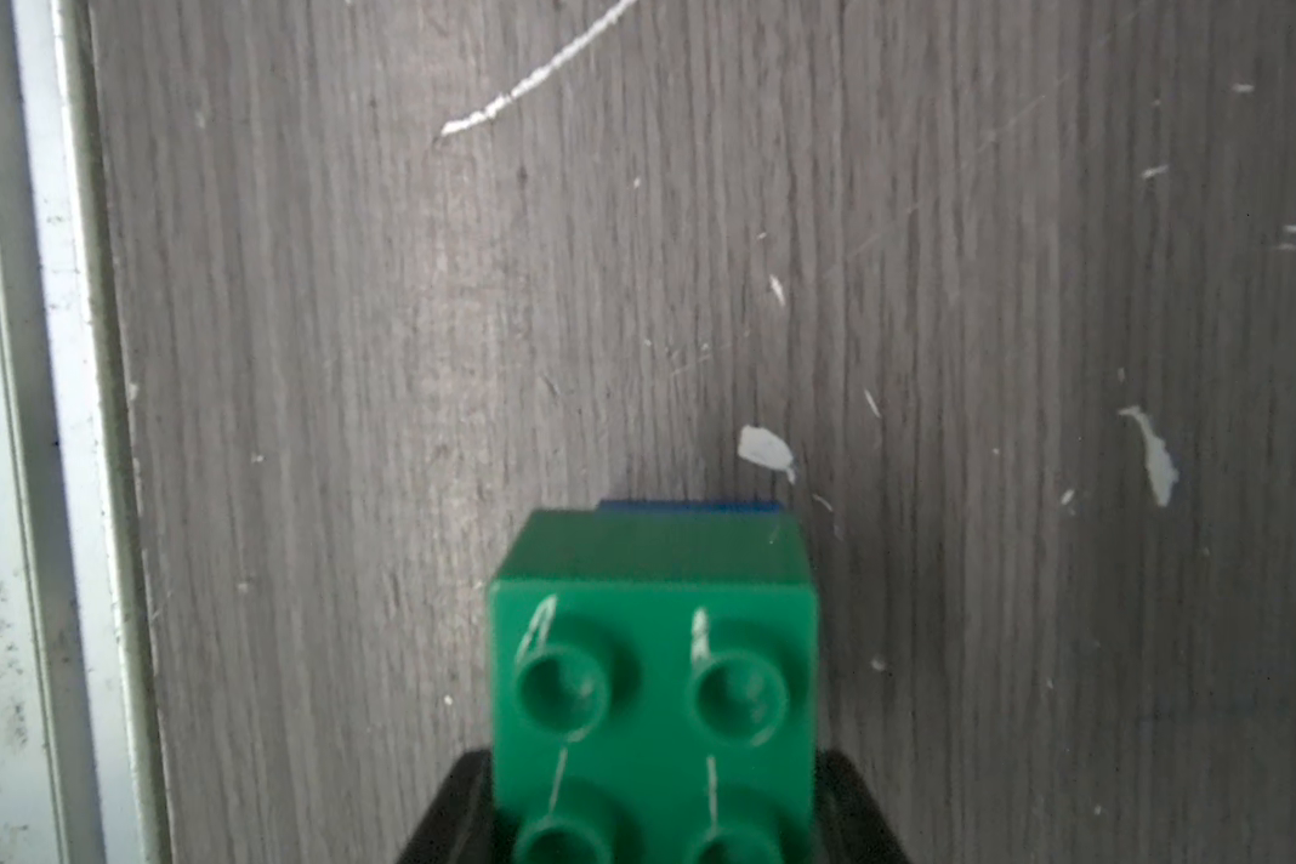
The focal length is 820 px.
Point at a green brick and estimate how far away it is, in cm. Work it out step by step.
Location: (651, 610)
Edge pixels: (494, 779), (812, 779)
Size in the image = 812 - 494 = 318 px
Physical size ~ 3.0 cm
Depth = focal length * physical size / size in the image = 820 * 3.0 / 318 = 7.7 cm
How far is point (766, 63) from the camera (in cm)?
12.8
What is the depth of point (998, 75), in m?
0.124
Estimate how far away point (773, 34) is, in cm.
12.8
